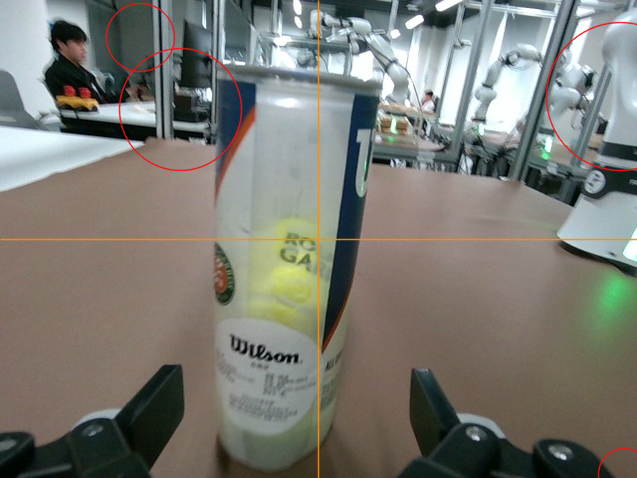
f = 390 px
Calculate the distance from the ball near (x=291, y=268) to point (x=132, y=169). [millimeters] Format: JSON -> {"estimate_mm": 809}
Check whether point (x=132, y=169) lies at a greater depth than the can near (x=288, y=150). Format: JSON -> {"estimate": true}
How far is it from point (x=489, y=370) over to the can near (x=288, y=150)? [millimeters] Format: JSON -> {"estimate_mm": 278}
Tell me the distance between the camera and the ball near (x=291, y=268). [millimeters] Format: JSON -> {"estimate_mm": 171}
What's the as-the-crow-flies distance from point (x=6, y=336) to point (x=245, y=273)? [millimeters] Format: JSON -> {"estimate_mm": 254}
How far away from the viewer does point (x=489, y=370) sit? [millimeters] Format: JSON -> {"estimate_mm": 329}
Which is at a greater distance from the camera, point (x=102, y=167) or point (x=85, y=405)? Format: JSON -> {"estimate": "point (x=102, y=167)"}
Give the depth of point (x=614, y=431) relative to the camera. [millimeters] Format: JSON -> {"estimate_mm": 278}
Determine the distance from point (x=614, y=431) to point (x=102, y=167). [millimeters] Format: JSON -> {"estimate_mm": 929}
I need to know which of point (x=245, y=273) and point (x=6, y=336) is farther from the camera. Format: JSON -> {"estimate": "point (x=6, y=336)"}
